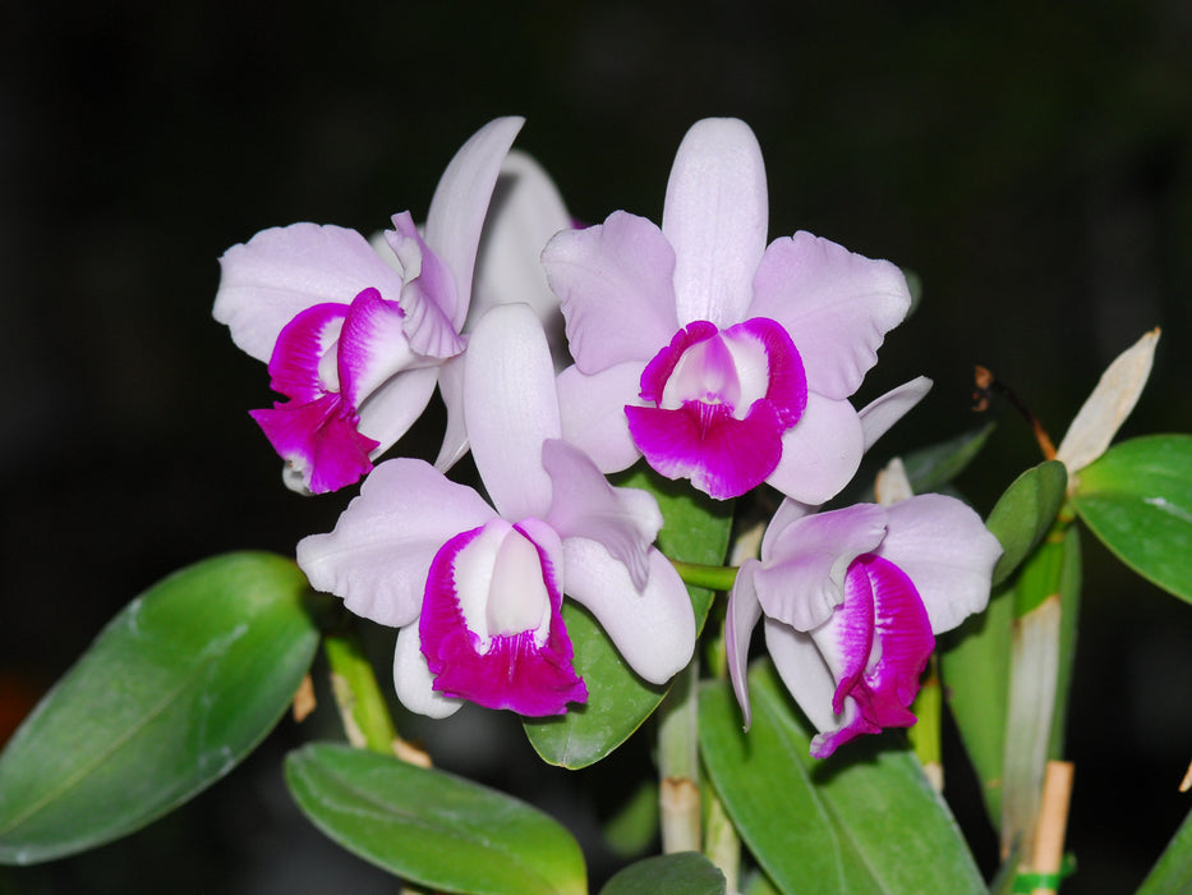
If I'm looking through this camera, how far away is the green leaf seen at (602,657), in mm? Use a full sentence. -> Seen from the camera, the green leaf seen at (602,657) lies at a depth of 413 mm.
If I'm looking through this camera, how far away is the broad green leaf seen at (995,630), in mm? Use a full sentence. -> Seen from the camera, the broad green leaf seen at (995,630) lies at a depth of 477 mm.
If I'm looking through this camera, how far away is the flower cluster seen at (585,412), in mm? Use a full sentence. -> Seen from the camera, the flower cluster seen at (585,412) lies at a depth of 403 mm.
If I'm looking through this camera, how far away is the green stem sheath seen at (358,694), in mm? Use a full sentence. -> Seen from the camera, the green stem sheath seen at (358,694) lies at a depth of 478 mm.
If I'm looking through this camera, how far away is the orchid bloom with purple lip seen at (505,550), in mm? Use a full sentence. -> Seen from the camera, the orchid bloom with purple lip seen at (505,550) lies at a depth of 393 mm.
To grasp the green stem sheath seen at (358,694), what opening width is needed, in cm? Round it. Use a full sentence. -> The breadth of the green stem sheath seen at (358,694) is about 1 cm.
